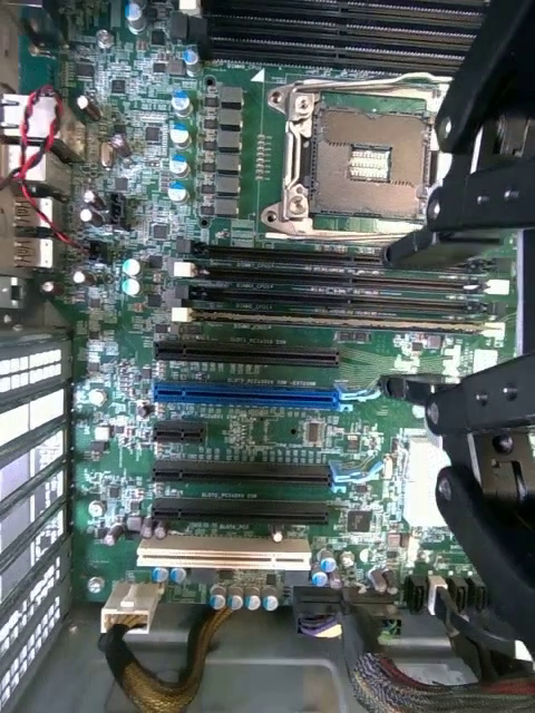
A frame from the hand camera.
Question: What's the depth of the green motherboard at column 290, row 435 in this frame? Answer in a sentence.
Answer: Relative to the camera, the green motherboard at column 290, row 435 sits at a depth of 8.9 inches.

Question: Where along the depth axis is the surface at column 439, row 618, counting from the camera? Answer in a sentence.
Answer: The distance between the camera and the surface at column 439, row 618 comes out to 8.8 inches.

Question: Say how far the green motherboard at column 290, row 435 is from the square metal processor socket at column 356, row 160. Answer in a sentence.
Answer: The distance of the green motherboard at column 290, row 435 from the square metal processor socket at column 356, row 160 is about 5.5 inches.

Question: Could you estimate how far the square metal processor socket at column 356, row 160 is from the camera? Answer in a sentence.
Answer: The z-distance from the camera to the square metal processor socket at column 356, row 160 is 8.3 inches.

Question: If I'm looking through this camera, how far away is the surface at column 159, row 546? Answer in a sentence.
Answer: The surface at column 159, row 546 has a depth from the camera of 8.4 inches.

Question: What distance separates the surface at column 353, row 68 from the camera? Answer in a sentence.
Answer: Judging by eye, the surface at column 353, row 68 is 8.2 inches from the camera.

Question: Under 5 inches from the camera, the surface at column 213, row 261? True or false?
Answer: false

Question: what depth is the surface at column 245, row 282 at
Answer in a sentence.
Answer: The estimated depth of the surface at column 245, row 282 from the camera is 8.4 inches.

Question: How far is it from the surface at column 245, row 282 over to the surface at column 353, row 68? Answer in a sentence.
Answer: The actual distance between the surface at column 245, row 282 and the surface at column 353, row 68 is close to 4.5 inches.

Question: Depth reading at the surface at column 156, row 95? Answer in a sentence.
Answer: The camera sees the surface at column 156, row 95 at a depth of 8.1 inches.

